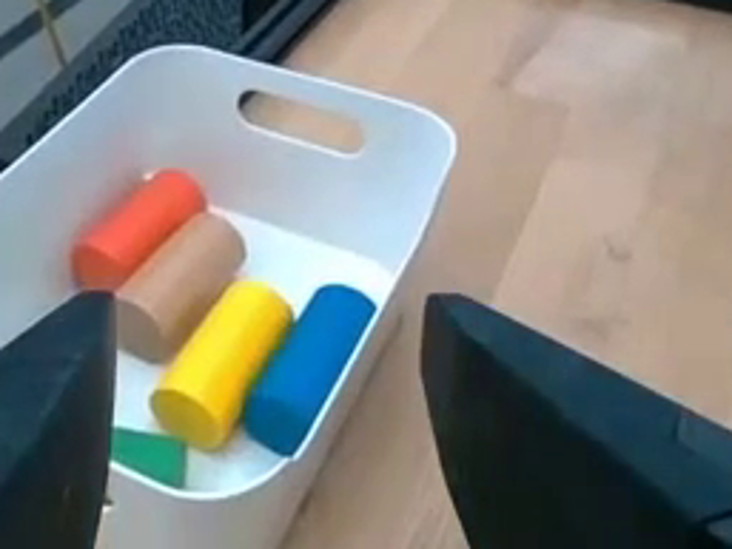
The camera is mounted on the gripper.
**How much distance separates the camera from the spot at column 645, row 430?**
From the lens, the spot at column 645, row 430 is about 3.1 inches away.

**Depth reading at the spot at column 103, row 411?**
The camera depth at the spot at column 103, row 411 is 3.7 inches.

**Along the viewing direction, how far away is the spot at column 528, row 345?**
Seen from the camera, the spot at column 528, row 345 lies at a depth of 3.8 inches.

**Looking at this photo, what's the depth of the spot at column 722, row 92?**
Relative to the camera, the spot at column 722, row 92 sits at a depth of 21.8 inches.

**which of the spot at column 212, row 479 and the spot at column 642, row 399 does the camera see from farther away**
Looking at the spot at column 212, row 479 and the spot at column 642, row 399, the one further back is the spot at column 212, row 479.

**How far off is the spot at column 642, row 399 from the spot at column 103, row 411?**
As the crow flies, the spot at column 103, row 411 to the spot at column 642, row 399 is 2.0 inches.

**The spot at column 92, row 453 closer than 2.8 inches to the lens?**
No

